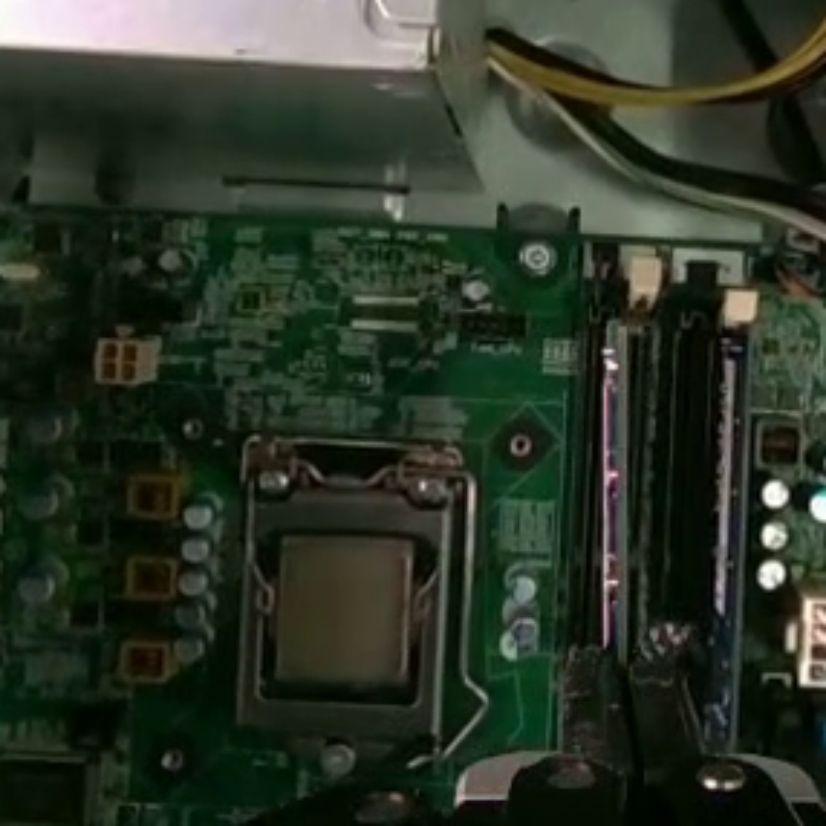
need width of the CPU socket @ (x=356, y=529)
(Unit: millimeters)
About 51 millimeters.
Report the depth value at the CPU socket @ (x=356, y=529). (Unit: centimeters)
I'd estimate 25.9 centimeters.
